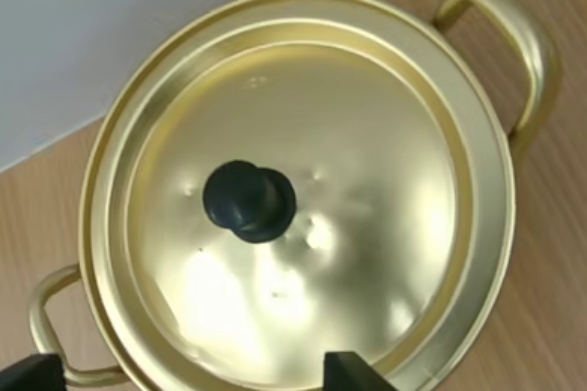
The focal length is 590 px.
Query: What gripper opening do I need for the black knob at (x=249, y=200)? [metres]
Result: 0.034 m
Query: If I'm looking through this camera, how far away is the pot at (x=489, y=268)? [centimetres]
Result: 18.6 cm
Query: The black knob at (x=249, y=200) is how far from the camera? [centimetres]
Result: 19.4 cm
